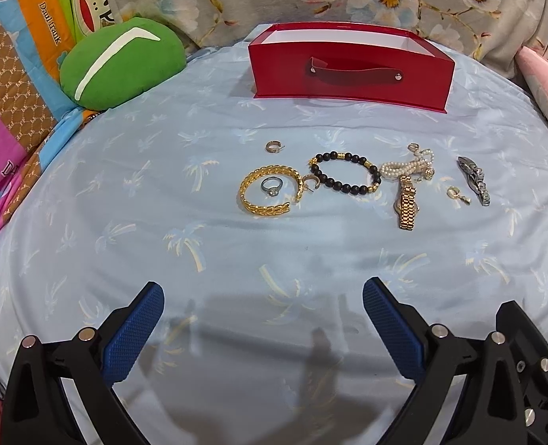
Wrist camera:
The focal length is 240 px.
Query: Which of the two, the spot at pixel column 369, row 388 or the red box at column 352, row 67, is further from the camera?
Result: the red box at column 352, row 67
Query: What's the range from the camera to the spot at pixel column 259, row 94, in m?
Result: 0.353 metres
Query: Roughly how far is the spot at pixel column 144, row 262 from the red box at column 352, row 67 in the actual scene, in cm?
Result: 35.2 centimetres
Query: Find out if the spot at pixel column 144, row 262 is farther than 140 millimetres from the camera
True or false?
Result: true
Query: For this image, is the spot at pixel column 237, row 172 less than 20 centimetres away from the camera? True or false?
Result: false
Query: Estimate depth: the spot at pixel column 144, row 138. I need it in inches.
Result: 12.7 inches
